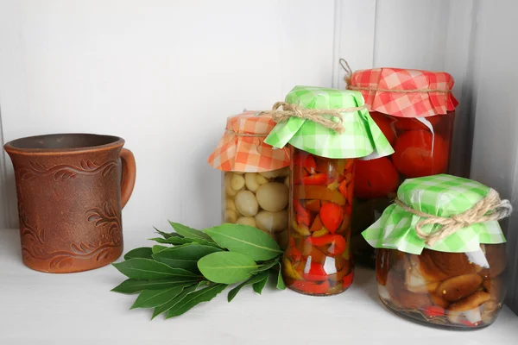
The true width of the glass jar at [408, 135] is 11.6 centimetres.
The real-world width of the brown clay mug is close to 13.5 centimetres.
Along the camera's viewing axis, the glass jar at [408, 135] is 76.0 centimetres out.
Taking its longest dimension, the glass jar at [408, 135] measures about 19.3 centimetres.
Based on the photo, the length of the twine bow at [460, 219] is estimated at 8.1 centimetres.
A ruler laid along the jar lid at [438, 207] would read about 12.5 centimetres.
Out of the twine bow at [460, 219] and the brown clay mug, closest to the camera is the twine bow.
The distance from the camera to the jar lid at [438, 207] is 65.7 centimetres.
